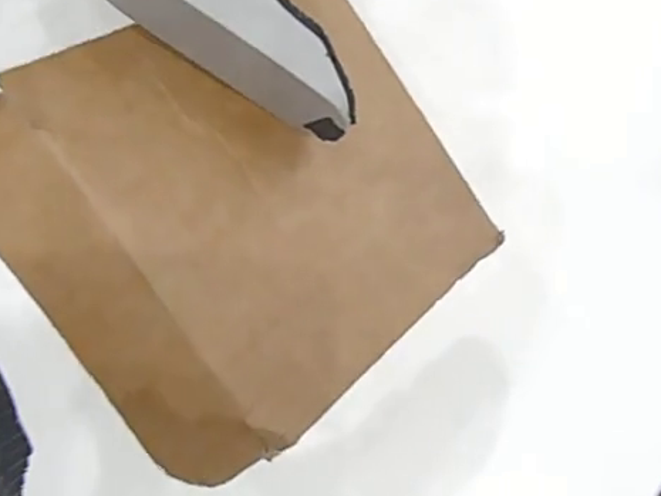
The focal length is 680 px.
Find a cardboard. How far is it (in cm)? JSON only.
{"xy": [218, 262], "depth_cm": 12.6}
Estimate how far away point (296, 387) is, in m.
0.13
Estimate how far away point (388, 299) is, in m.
0.15
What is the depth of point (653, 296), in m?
0.26
